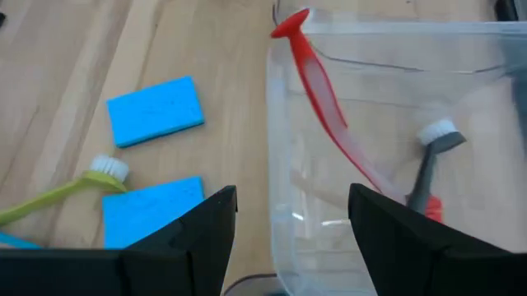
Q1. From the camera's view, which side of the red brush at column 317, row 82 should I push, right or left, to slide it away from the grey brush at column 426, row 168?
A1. Right

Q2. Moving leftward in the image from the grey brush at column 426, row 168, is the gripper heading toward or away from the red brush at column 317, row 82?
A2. Toward

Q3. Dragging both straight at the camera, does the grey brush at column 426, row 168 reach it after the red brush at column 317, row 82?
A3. Yes

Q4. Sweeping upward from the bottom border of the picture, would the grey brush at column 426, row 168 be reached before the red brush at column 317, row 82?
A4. Yes

